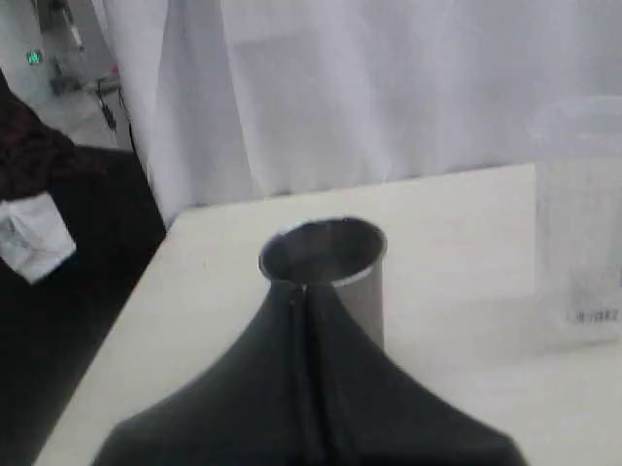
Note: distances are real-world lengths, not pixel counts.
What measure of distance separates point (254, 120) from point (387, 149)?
0.187 metres

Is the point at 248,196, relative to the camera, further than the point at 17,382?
Yes

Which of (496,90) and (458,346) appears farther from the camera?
(496,90)

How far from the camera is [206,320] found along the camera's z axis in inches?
18.57

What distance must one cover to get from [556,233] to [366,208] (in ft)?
0.927

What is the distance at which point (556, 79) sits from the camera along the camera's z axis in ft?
2.025

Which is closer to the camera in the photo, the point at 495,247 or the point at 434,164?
the point at 495,247

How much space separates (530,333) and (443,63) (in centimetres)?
36.5

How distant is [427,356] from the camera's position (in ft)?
1.240

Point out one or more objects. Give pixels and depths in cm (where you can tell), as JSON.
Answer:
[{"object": "steel cup", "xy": [326, 267], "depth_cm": 38.0}, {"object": "clear container", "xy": [582, 223]}]

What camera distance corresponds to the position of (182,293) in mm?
523

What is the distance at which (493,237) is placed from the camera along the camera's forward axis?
50.7 cm

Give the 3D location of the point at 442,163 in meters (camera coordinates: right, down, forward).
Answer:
(0.188, -0.067, 0.674)

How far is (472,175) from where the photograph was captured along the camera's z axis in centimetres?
64.5

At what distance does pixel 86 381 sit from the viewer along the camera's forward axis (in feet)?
1.400

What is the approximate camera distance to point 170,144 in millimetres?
666

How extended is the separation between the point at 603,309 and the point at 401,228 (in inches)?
8.95

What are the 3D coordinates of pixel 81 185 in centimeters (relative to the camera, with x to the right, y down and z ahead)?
(-26.4, -2.9, 55.8)
